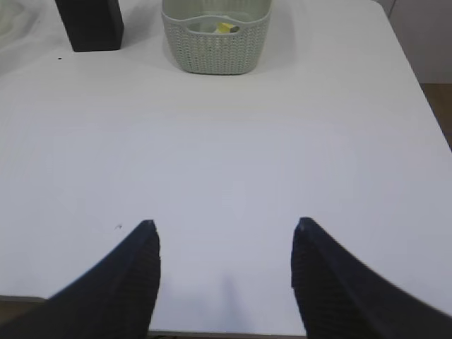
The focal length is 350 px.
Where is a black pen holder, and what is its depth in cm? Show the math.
Location: (90, 24)
Endpoints: (64, 26), (123, 26)
Apparent size = 123 - 64 = 59 px
Actual size: about 9.0 cm
Distance = focal length * actual size / apparent size = 350 * 9.0 / 59 = 53.4 cm
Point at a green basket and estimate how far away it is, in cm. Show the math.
Location: (217, 39)
Endpoints: (166, 37), (265, 37)
Apparent size = 265 - 166 = 99 px
Actual size: about 14.0 cm
Distance = focal length * actual size / apparent size = 350 * 14.0 / 99 = 49.5 cm
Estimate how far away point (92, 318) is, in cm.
6.6
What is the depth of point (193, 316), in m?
0.312
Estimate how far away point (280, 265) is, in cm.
34.1
